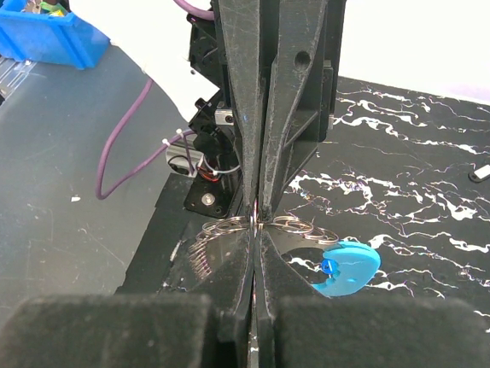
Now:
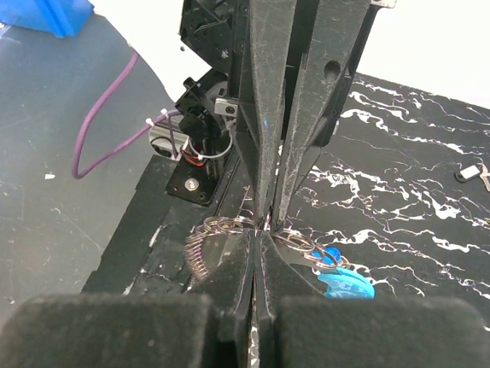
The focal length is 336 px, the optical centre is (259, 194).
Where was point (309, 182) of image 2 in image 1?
[322, 191]
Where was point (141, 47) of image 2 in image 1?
[154, 73]
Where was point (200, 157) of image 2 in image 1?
[215, 173]
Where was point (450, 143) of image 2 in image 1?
[462, 144]
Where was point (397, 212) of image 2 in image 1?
[411, 215]
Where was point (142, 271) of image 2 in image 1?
[165, 284]
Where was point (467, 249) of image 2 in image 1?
[486, 249]
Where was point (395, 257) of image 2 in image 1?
[412, 260]
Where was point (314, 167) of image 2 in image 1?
[325, 175]
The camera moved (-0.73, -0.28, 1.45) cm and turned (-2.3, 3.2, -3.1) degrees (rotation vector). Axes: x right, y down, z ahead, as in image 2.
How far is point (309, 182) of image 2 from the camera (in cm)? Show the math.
Same point in image 1: (322, 191)
Lens distortion: small
With the camera's turn undone = (322, 191) rotated by (2.3, -3.2, 3.1) degrees = (303, 180)
Parallax in x = 303 - 309 = -6 px, too small to triangulate
Estimated depth ≈ 50.8 cm
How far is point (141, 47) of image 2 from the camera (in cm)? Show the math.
Same point in image 1: (154, 73)
Lens distortion: small
With the camera's turn undone = (154, 73) rotated by (2.3, -3.2, 3.1) degrees = (139, 49)
Parallax in x = 139 - 141 = -2 px, too small to triangulate
Estimated depth ≈ 37.9 cm
